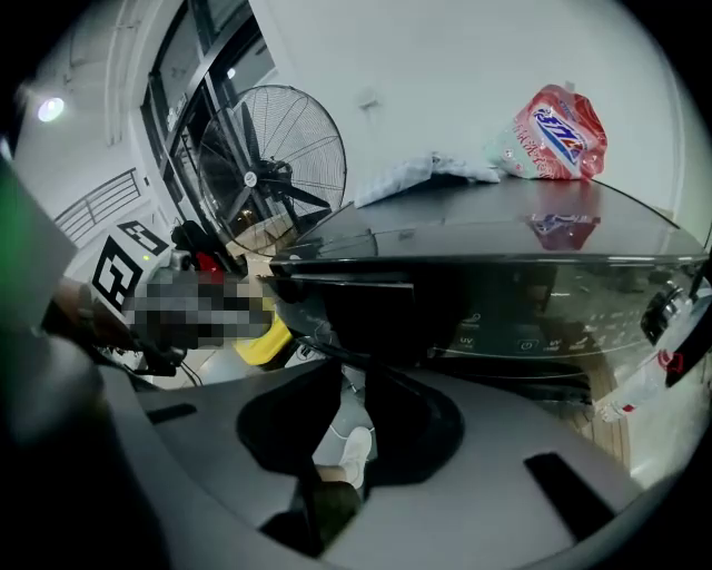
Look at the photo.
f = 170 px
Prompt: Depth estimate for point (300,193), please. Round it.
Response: Approximately 64cm

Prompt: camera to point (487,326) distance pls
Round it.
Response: Approximately 11cm

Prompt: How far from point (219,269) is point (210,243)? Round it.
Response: Approximately 45cm

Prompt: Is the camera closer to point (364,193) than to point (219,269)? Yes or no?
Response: Yes

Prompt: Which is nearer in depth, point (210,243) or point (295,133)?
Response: Point (295,133)

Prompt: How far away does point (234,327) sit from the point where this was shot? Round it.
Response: Approximately 15cm

